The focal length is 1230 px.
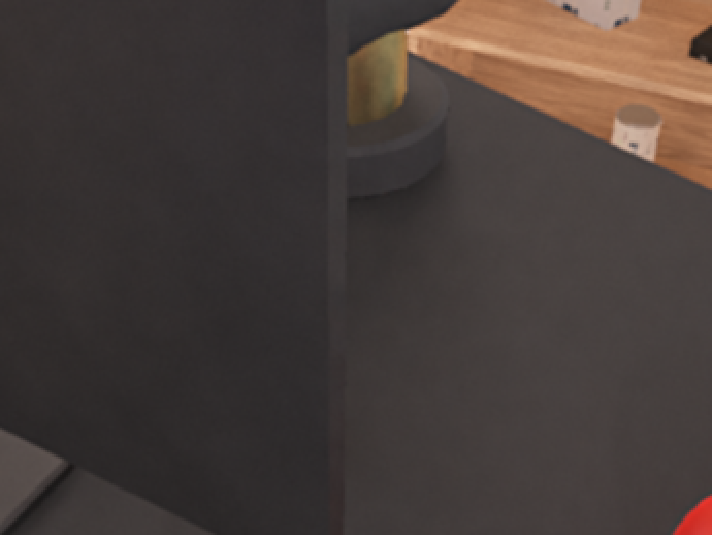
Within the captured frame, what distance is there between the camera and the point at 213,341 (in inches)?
12.25

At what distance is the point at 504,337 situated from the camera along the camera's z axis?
23.48 inches

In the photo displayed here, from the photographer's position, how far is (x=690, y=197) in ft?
2.248

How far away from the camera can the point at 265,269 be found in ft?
0.936

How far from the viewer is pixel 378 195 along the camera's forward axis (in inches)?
26.78

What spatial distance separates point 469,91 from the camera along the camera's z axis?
0.768 meters

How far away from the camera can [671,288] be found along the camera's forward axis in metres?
0.626

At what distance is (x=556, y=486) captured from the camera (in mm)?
526
